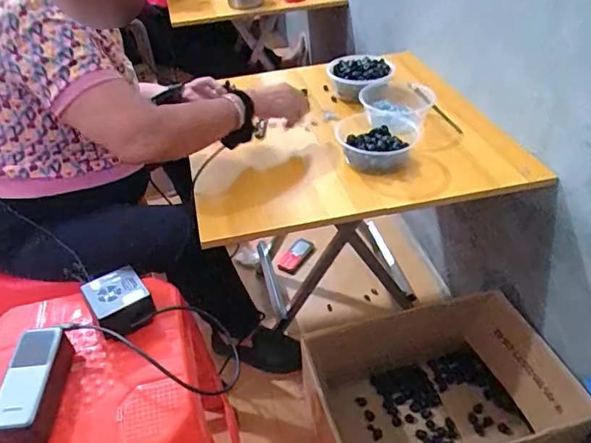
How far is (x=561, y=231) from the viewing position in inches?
34.42

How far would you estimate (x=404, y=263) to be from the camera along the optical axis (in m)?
1.563

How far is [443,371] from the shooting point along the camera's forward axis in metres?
1.090

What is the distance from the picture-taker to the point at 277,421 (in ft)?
3.500

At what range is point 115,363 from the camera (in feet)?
2.107

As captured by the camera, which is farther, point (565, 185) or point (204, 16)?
point (204, 16)

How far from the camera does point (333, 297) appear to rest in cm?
132.4

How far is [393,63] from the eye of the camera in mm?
1109

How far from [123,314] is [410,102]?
0.767m

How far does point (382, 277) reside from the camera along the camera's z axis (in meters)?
1.099

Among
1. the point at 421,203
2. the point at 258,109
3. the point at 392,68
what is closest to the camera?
the point at 421,203

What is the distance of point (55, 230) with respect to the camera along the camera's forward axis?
93.1cm

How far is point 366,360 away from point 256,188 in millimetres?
468

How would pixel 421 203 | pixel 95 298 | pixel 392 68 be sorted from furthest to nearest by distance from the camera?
pixel 392 68 > pixel 421 203 > pixel 95 298

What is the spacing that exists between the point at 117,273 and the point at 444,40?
845 mm

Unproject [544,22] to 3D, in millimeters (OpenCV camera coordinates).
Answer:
(401, -321, 820)

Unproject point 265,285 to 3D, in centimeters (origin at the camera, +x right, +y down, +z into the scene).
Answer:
(-9.2, 19.2, 149.4)

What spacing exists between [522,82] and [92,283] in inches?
31.38

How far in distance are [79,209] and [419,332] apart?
0.766m

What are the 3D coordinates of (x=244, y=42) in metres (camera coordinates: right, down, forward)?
(-0.206, -0.719, 1.986)

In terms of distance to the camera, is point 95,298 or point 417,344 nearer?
point 95,298

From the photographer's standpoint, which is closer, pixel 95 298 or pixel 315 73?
pixel 95 298

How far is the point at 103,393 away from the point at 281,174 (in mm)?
563
